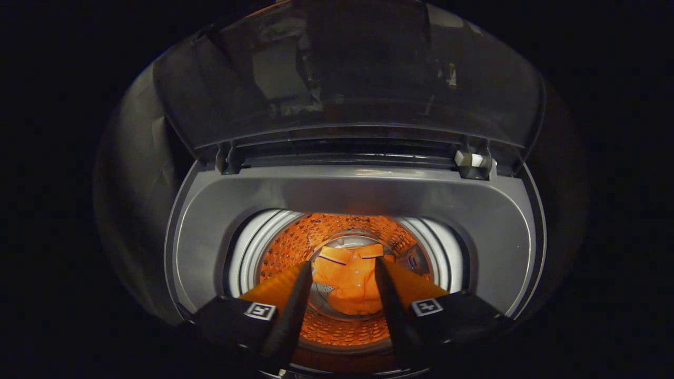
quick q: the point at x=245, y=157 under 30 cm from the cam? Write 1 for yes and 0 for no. 1
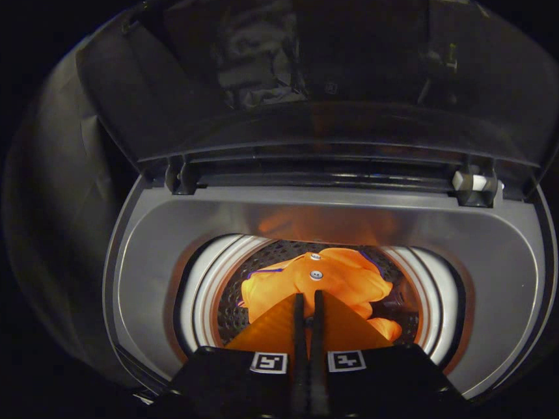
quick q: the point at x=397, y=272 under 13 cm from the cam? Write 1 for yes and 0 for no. 0
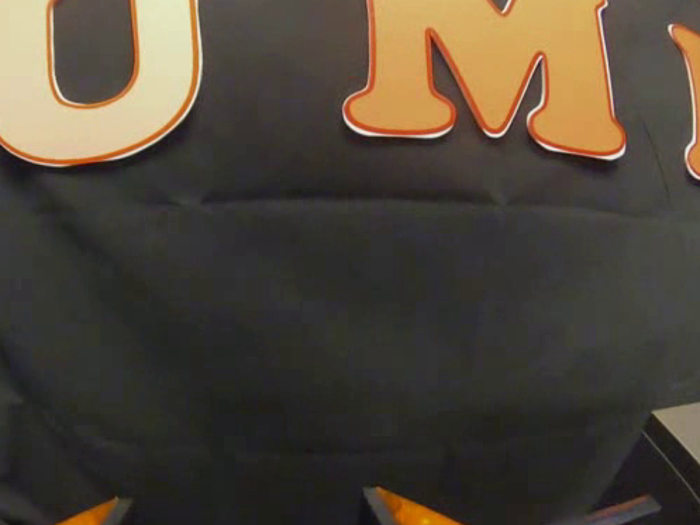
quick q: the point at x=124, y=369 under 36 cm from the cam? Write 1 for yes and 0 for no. 0
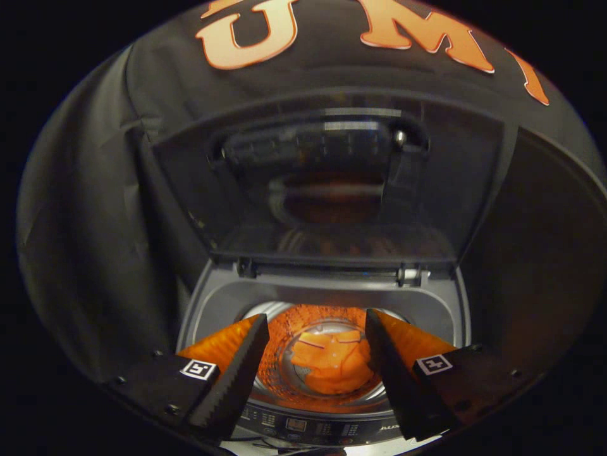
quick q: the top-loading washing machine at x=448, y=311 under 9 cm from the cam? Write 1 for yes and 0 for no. 0
